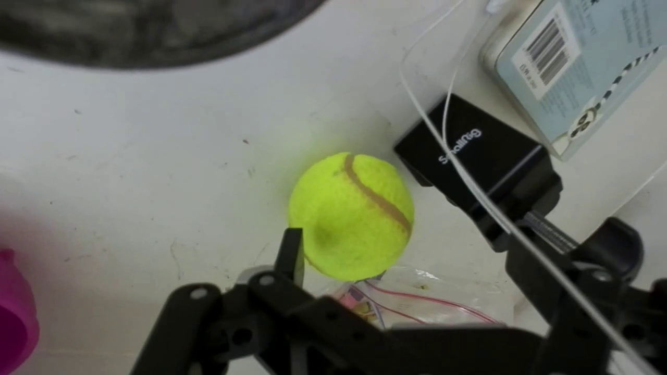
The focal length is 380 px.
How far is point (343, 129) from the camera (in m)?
0.20
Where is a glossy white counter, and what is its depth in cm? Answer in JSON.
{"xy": [183, 135], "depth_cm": 15.7}
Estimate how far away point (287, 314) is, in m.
0.10
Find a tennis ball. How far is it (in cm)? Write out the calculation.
Location: (351, 216)
Edge pixels: (323, 159), (381, 273)
Size in the image = √((381 − 323)² + (273 − 159)²) = 128 px
Actual size ≈ 6.0 cm
Distance = focal length × actual size / size in the image = 380 × 6.0 / 128 = 17.8 cm
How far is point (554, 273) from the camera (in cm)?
12.7
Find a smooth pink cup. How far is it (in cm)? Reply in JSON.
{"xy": [16, 297], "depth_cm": 13.2}
